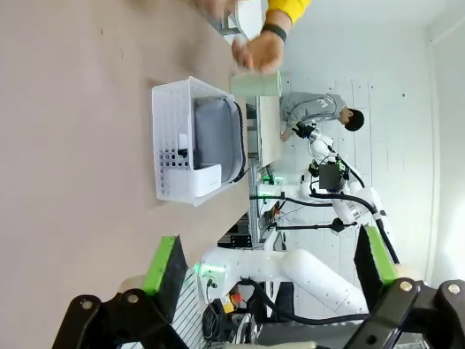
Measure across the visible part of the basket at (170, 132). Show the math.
Physical size ~ 21.2 cm
Edge pixels: (192, 77), (192, 203)
Apparent size = 203 - 77 = 126 px
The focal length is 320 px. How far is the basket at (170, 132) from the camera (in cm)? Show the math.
Depth = focal length * physical size / apparent size = 320 * 21.2 / 126 = 53.8 cm
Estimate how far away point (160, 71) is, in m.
0.56
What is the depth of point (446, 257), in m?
3.11
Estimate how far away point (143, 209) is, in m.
0.49
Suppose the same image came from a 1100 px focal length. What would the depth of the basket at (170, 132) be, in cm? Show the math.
Depth = focal length * physical size / apparent size = 1100 * 21.2 / 126 = 185.1 cm
